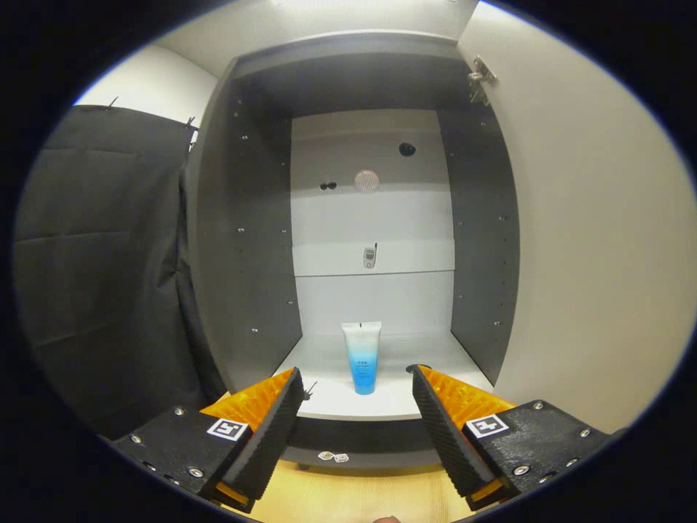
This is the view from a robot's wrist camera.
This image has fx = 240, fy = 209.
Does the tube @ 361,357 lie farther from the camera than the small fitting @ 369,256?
No

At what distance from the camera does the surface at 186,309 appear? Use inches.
It's about 30.2 inches away.

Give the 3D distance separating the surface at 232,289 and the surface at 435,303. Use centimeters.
Roughly 39.0 centimeters in a straight line.

